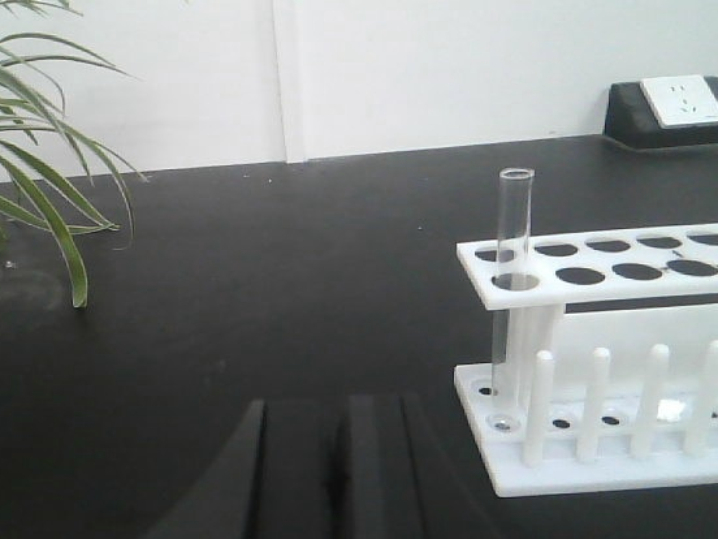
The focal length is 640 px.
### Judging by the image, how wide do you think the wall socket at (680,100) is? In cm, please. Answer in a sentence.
The real width of the wall socket at (680,100) is roughly 8.7 cm.

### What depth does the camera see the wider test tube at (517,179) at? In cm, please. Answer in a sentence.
The camera sees the wider test tube at (517,179) at a depth of 30.6 cm.

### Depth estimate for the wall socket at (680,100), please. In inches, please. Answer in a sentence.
Along the camera's viewing axis, the wall socket at (680,100) is 33.2 in out.

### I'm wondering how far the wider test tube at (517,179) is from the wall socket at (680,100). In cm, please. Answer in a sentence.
The distance from the wall socket at (680,100) to the wider test tube at (517,179) is 67.8 cm.

